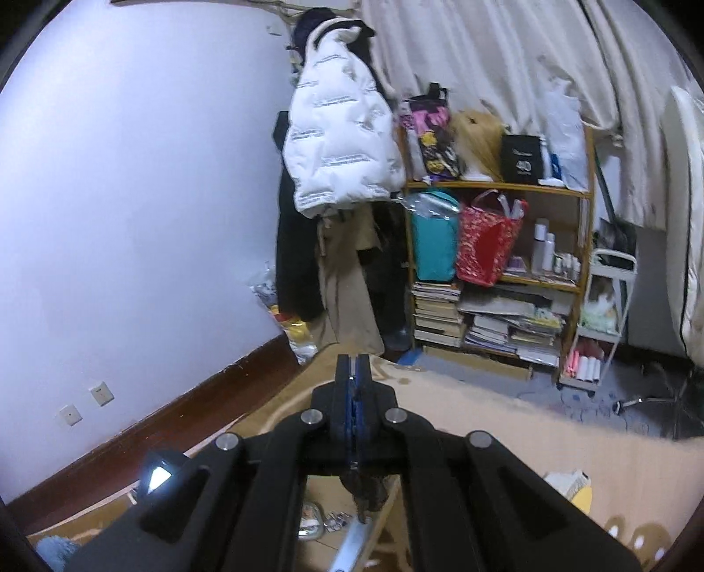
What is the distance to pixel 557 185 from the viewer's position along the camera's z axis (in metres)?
0.638

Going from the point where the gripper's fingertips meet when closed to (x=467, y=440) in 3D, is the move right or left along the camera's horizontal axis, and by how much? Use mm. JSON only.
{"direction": "right", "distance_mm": 32}

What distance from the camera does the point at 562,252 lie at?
2.841 ft

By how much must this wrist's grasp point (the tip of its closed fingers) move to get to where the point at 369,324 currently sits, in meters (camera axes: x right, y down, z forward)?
(0.073, 0.102, 1.027)

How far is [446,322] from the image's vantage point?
3.473 ft

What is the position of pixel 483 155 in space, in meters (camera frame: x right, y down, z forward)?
(0.458, -0.473, 0.777)

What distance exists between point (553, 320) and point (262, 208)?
1.320 meters

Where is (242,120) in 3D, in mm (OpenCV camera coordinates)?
(-492, -768, 972)

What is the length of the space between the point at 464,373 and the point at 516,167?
32.57 inches

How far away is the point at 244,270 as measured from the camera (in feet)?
3.747

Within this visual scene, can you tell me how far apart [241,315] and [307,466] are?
1.217 m

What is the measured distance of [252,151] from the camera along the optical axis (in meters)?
1.046

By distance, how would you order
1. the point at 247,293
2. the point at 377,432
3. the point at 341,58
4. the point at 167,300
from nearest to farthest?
the point at 377,432
the point at 341,58
the point at 167,300
the point at 247,293

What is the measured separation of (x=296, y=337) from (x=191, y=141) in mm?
980

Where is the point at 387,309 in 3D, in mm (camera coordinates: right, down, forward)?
(166, 85, 1248)

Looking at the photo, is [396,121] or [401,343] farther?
[401,343]

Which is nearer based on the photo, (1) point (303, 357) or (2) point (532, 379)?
(2) point (532, 379)

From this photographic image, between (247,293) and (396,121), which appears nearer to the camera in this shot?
(396,121)

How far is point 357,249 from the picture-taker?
42.51 inches

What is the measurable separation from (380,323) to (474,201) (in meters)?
0.712

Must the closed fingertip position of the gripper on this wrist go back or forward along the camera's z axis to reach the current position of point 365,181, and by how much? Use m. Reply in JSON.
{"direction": "forward", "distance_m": 0.591}

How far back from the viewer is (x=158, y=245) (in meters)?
0.837

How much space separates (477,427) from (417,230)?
2.345ft

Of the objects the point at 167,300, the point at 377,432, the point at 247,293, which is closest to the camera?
the point at 377,432

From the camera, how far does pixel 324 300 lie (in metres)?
1.149

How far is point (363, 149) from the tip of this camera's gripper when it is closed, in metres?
0.743

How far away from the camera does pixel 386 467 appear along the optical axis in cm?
6.6
